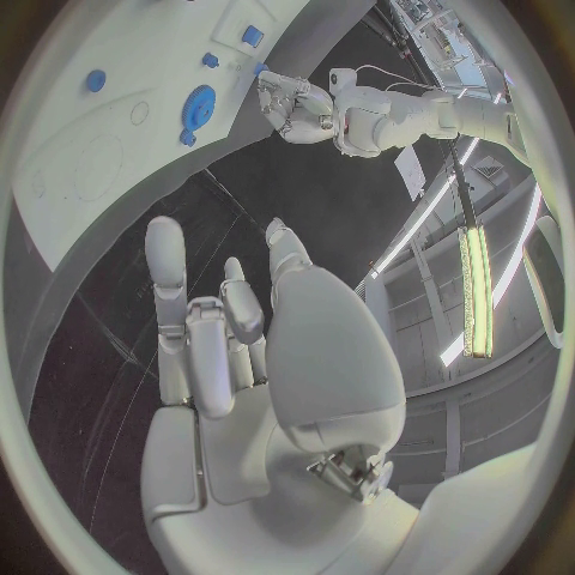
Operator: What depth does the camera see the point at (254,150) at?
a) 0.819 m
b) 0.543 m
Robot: a
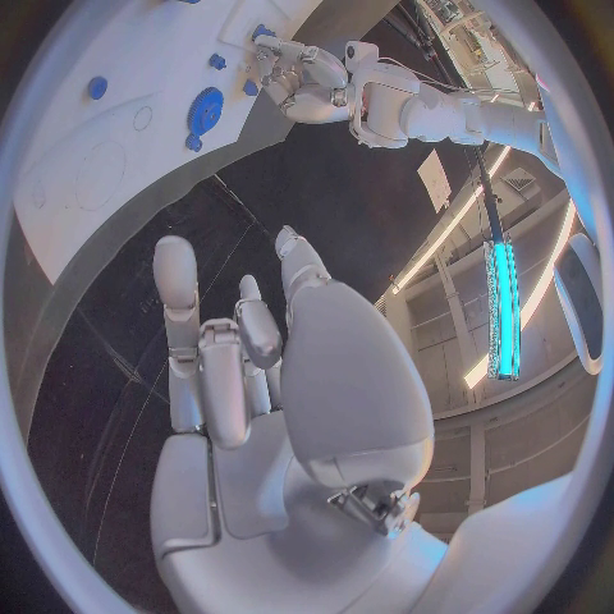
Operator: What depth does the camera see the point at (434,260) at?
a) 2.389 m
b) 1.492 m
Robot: a
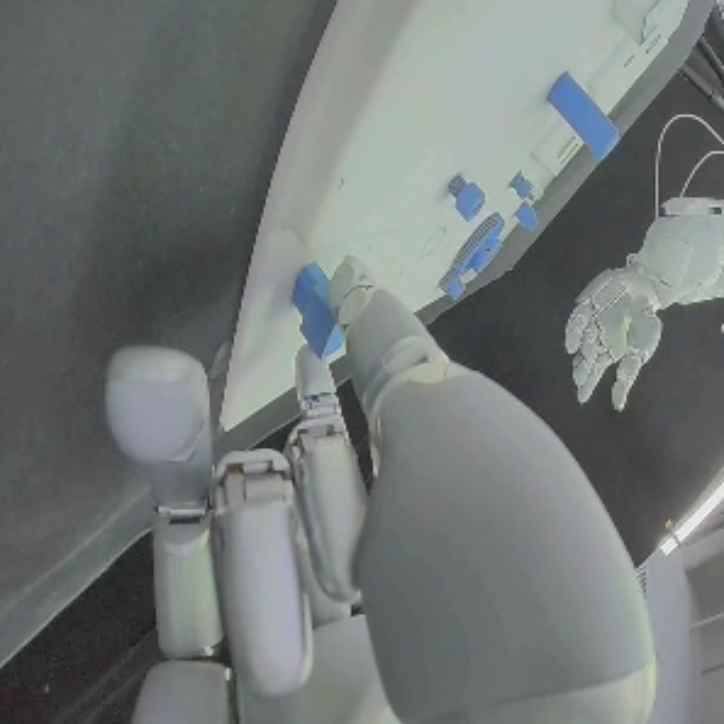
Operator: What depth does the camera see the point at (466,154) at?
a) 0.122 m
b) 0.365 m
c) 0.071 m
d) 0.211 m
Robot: a
